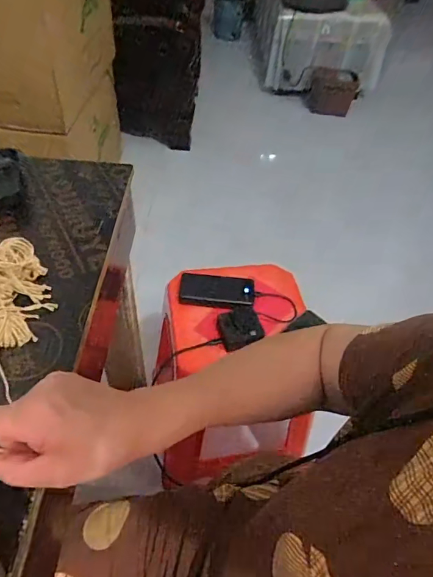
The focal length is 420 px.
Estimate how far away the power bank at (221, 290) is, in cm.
91.8
